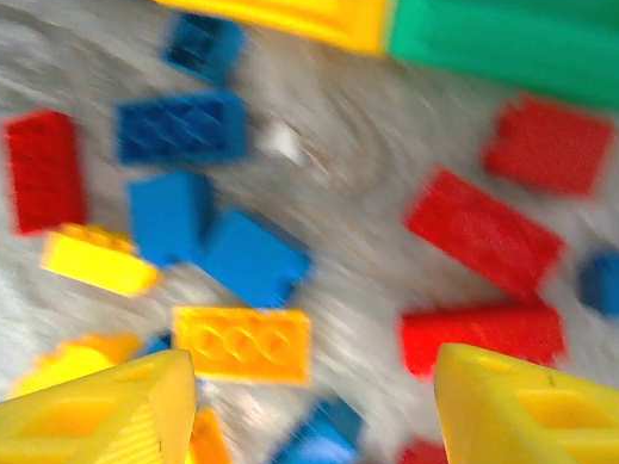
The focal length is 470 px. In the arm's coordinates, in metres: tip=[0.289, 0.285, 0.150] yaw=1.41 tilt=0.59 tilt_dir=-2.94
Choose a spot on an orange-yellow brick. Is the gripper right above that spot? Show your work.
Orange-yellow brick: at (243, 345)
Where the gripper would land: (379, 294)
Error right in the picture ≈ -0.060 m
Error up in the picture ≈ -0.021 m
Picture right, in the arm's axes = (cos(yaw), sin(yaw)) = (cos(1.41), sin(1.41)) = (0.160, 0.987)
Picture up, in the arm's axes = (-sin(yaw), cos(yaw)) = (-0.987, 0.160)
Move = error right × picture right + error up × picture up = -0.060 × (0.160, 0.987) + (-0.021) × (-0.987, 0.160) = (0.011, -0.063) m
New position = tip + move = (0.289, 0.285) + (0.011, -0.063) = (0.300, 0.222) m
Distance to move = √(0.011² + (-0.063)²) = 0.064 m
Lined up (within 0.02 m)? 0.064 ≥ 0.02, so no
